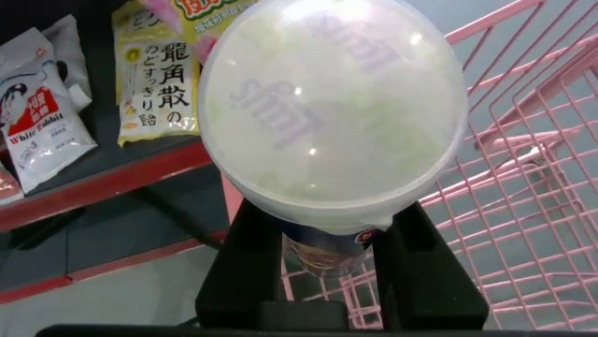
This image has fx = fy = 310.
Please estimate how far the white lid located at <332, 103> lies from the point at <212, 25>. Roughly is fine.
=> approximately 35 cm
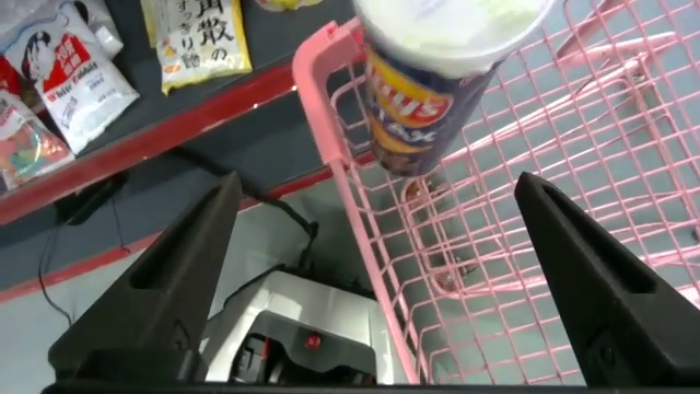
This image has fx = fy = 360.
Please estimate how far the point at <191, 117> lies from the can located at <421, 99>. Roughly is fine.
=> approximately 44 cm
